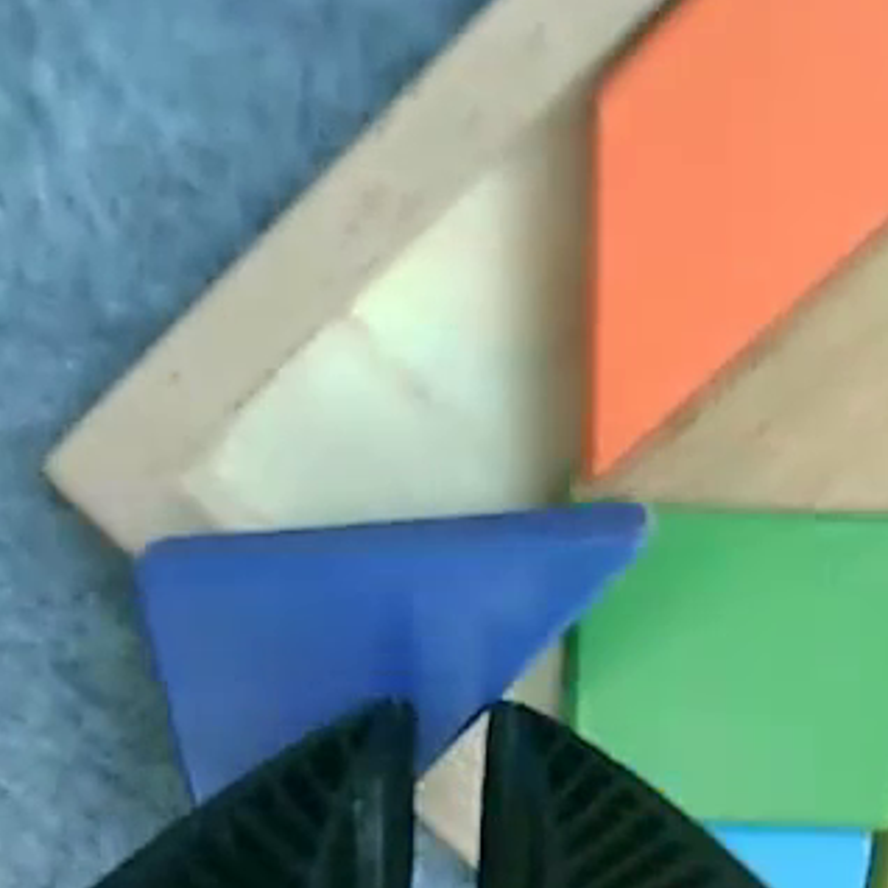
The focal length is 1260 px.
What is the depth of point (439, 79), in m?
0.104
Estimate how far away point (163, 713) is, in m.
0.137
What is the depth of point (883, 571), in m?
0.118
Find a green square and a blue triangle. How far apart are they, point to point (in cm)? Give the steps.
Green square: pixel (746, 671), depth: about 12.3 cm
Blue triangle: pixel (280, 629), depth: about 12.1 cm
Difference in the image plane: about 4.5 cm
Depth difference = 12.3 - 12.1 = 0.2 cm
Total distance = sqrt(difference in the image plane^2 + depth difference^2) = sqrt(4.5^2 + 0.2^2) = 4.5 cm
